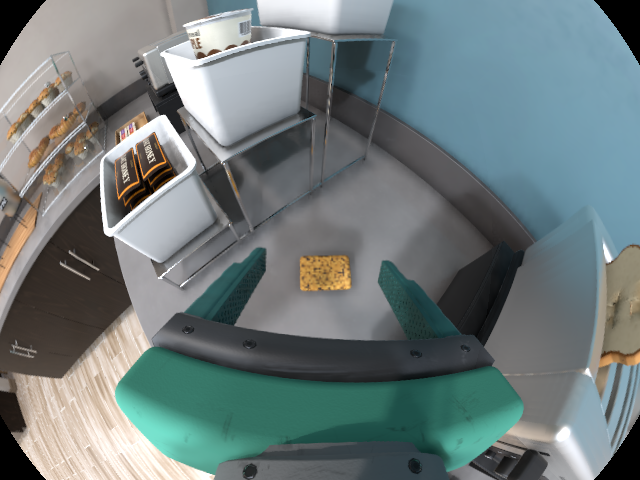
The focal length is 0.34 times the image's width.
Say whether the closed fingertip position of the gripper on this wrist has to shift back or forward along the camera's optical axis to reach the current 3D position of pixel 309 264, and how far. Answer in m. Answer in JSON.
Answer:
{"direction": "forward", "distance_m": 0.150}

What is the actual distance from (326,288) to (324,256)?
0.054 metres

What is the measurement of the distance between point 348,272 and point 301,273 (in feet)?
0.251

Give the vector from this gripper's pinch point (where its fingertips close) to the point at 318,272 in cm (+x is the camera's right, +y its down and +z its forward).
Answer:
(-0.6, 2.8, 14.5)

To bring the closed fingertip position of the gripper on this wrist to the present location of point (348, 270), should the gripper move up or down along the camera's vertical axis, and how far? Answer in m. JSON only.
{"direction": "down", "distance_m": 0.025}

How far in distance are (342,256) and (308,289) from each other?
8.0 centimetres

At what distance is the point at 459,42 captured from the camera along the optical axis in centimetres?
21.2

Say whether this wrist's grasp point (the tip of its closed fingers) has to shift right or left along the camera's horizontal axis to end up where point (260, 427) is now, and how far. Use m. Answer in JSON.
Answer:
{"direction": "left", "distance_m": 0.017}

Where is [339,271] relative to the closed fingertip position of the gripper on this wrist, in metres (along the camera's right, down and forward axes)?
(0.028, 0.026, 0.147)

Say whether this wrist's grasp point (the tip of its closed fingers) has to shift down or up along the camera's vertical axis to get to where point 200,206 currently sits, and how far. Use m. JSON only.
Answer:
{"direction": "up", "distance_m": 0.070}

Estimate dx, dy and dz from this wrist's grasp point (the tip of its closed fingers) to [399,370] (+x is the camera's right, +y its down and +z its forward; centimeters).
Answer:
(2.2, 1.7, -14.8)

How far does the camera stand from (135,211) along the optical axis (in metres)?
0.180

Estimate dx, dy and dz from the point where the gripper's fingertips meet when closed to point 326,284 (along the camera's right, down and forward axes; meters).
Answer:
(0.007, 0.046, 0.136)

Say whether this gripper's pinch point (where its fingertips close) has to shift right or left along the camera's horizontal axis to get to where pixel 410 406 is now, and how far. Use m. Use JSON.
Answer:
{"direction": "right", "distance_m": 0.021}

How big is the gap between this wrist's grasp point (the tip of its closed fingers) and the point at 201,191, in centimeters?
18.2

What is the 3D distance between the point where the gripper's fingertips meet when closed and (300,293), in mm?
159

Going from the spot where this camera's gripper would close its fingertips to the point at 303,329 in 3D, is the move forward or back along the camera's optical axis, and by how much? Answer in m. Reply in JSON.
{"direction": "forward", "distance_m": 0.116}

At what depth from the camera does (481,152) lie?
32.9 cm

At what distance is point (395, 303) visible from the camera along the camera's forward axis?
0.513 ft

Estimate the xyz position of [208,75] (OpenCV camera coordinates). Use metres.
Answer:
(-0.103, -0.152, 0.145)
